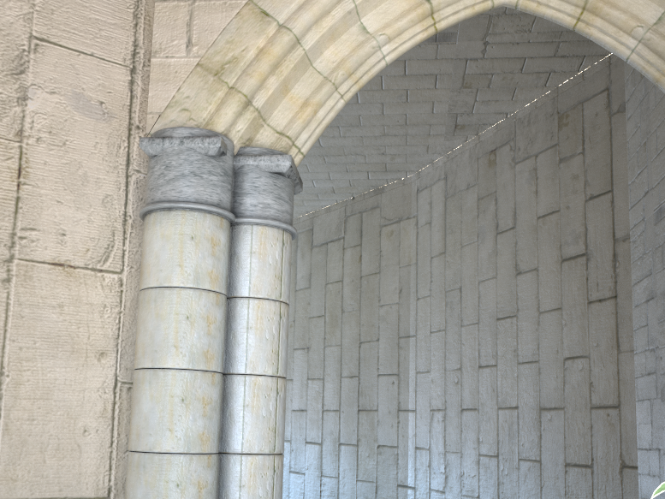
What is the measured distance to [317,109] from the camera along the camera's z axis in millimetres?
2478

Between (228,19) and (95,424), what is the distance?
130 cm

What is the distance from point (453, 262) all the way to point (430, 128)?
3.70 feet

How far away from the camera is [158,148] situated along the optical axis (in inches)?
88.5

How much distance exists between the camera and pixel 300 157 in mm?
2505

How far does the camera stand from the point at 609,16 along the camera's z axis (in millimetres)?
2447

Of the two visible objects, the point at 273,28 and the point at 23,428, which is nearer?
the point at 23,428

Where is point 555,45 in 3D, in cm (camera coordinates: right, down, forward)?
(140, -128, 493)

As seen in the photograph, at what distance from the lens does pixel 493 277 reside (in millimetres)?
5897

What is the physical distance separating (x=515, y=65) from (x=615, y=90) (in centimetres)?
67

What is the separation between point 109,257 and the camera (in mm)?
2327

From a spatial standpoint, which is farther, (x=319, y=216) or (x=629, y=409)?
(x=319, y=216)

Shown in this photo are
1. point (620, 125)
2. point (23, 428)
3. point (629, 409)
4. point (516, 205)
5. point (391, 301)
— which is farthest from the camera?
point (391, 301)

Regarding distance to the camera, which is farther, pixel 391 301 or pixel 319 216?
pixel 319 216

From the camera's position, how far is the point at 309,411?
810 centimetres

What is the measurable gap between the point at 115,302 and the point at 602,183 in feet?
11.8

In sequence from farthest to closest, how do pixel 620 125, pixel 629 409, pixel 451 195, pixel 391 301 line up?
pixel 391 301
pixel 451 195
pixel 620 125
pixel 629 409

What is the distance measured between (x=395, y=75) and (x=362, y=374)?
322cm

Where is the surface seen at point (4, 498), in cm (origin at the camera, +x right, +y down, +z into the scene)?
(-90, 68, 202)

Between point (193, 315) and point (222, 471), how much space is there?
47 centimetres

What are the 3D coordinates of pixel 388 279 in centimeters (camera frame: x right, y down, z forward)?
(54, 29, 741)

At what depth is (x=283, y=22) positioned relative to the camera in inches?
93.4

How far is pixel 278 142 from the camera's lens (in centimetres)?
244
